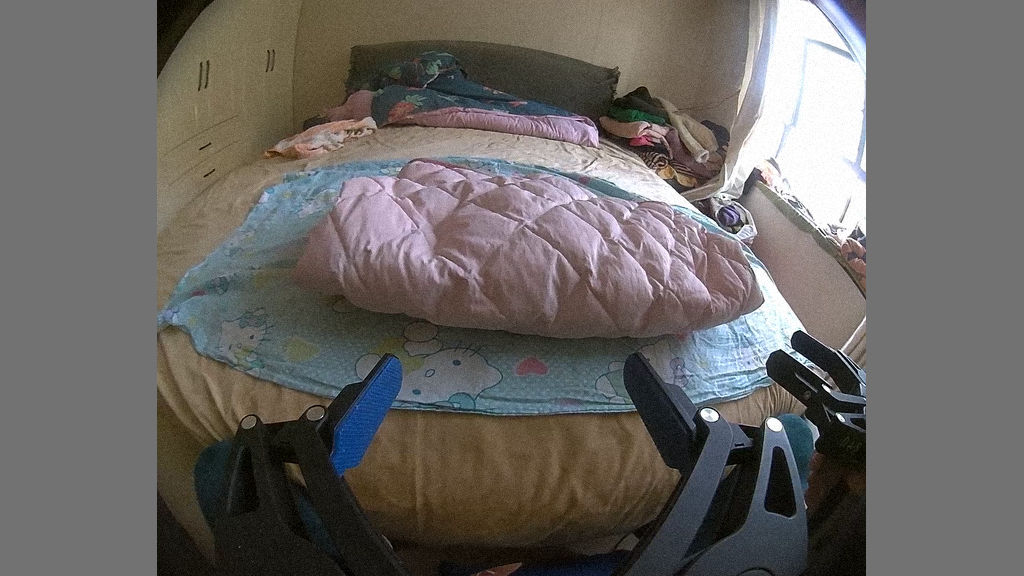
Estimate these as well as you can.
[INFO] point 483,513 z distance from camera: 16 cm
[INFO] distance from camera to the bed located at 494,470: 18 cm
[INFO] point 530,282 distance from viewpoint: 22 cm
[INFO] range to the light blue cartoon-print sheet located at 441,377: 23 cm
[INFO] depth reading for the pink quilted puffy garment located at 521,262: 22 cm
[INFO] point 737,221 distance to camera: 128 cm
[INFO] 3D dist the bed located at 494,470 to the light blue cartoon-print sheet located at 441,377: 9 cm
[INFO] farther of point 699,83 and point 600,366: point 699,83
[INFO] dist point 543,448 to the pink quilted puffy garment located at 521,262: 16 cm
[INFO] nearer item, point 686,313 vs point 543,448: point 543,448
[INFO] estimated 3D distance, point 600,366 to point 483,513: 18 cm
